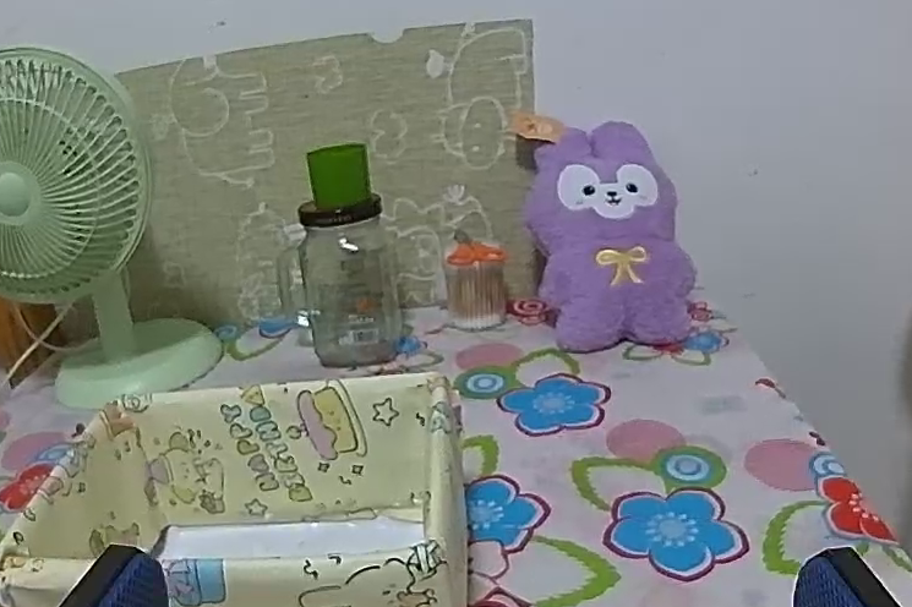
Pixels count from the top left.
### If a vertical crop line were drawn between the purple plush rabbit and the green desk fan, which side, right or left, should you keep to retain the purple plush rabbit?
a: right
b: left
a

### Turn the image a quarter turn anticlockwise: which of the purple plush rabbit or the green desk fan is then nearer the left-hand edge?
a: the green desk fan
b: the purple plush rabbit
a

### Scanning this photo from bottom to top, which of the green desk fan or the purple plush rabbit do you reach last?
a: the green desk fan
b: the purple plush rabbit
a

### Is the green desk fan lost if only the right half of the frame is kept?
a: yes
b: no
a

### To put the purple plush rabbit dead centre, is aiming the camera a bit more to the right the correct fix?
a: yes
b: no
a

